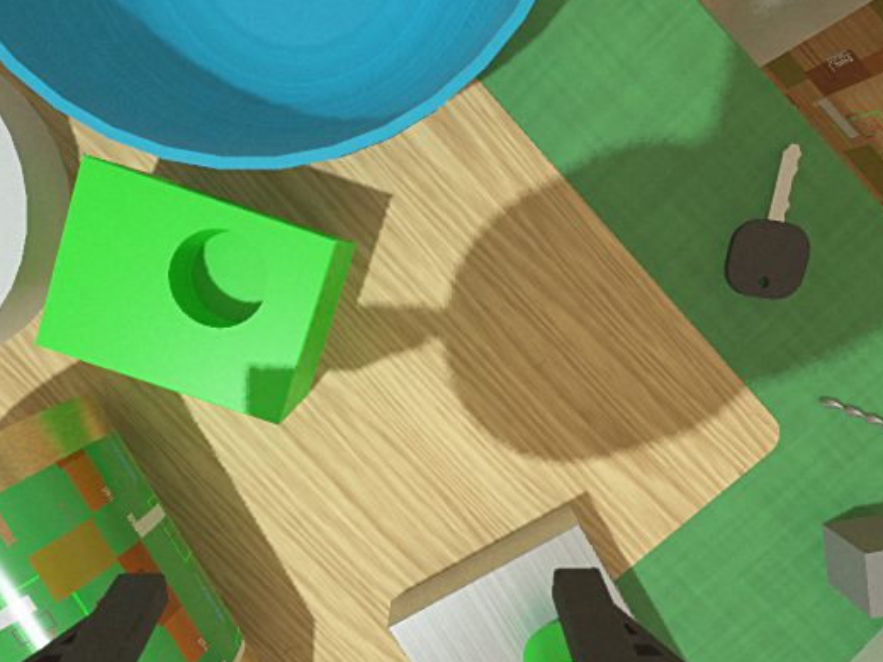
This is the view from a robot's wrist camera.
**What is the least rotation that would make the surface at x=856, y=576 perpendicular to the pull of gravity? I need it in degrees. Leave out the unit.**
90

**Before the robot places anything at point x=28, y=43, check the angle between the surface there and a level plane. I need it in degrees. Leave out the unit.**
78

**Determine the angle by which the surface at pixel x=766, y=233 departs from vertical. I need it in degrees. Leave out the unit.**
90

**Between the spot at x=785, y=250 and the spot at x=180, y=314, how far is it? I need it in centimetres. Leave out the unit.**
20.0

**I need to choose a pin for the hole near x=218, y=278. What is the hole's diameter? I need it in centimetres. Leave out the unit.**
2.9

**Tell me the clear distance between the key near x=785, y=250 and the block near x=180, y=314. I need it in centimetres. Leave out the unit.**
13.0

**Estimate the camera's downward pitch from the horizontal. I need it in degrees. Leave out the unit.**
83

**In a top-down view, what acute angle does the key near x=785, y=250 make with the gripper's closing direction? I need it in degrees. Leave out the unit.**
81

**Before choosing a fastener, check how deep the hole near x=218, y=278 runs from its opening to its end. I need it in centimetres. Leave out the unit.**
1.7

